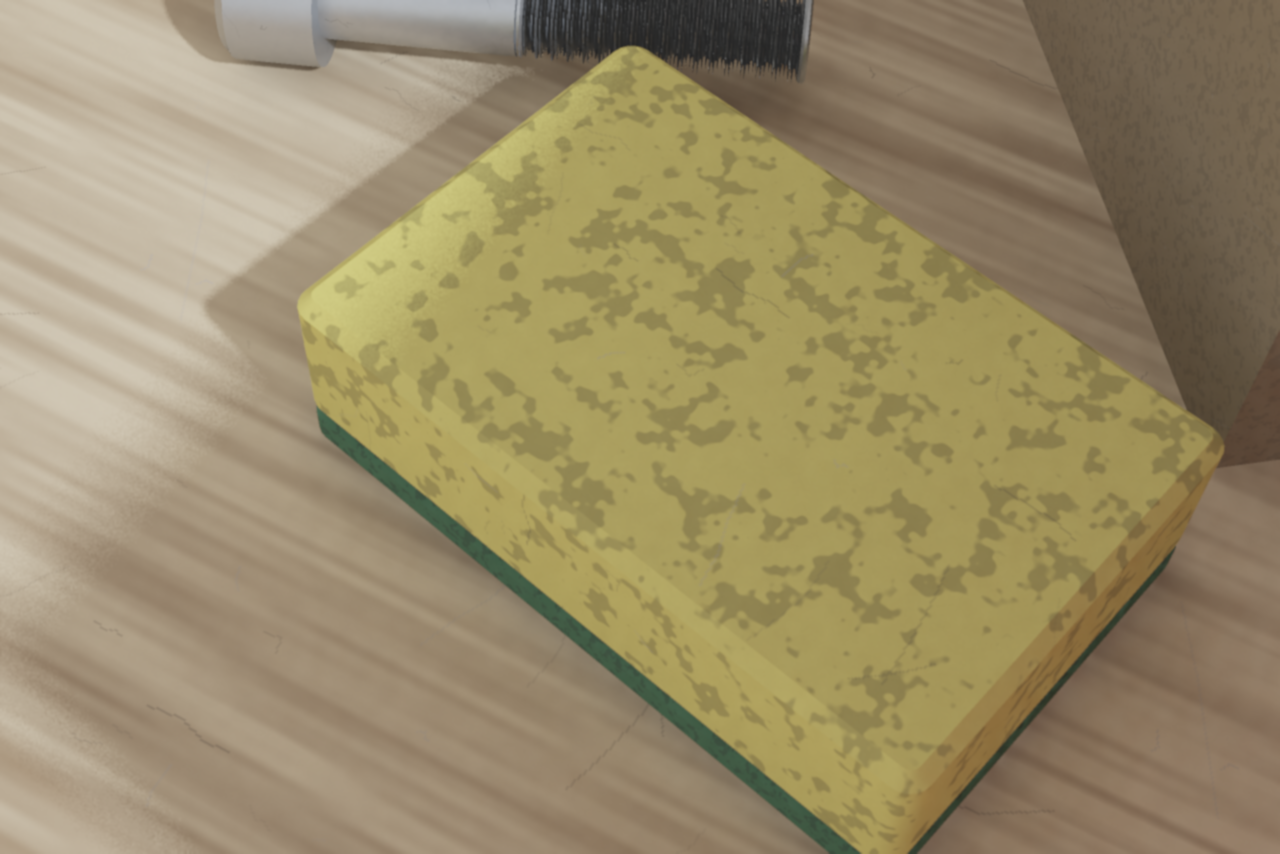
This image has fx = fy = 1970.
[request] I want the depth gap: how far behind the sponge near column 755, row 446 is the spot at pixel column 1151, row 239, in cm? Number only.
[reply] 4.9
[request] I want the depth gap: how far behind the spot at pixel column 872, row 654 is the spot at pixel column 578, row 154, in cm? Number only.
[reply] 4.3
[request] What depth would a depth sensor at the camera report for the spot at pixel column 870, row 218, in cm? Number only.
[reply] 27.0
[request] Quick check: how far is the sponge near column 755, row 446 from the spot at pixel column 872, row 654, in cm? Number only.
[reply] 3.2
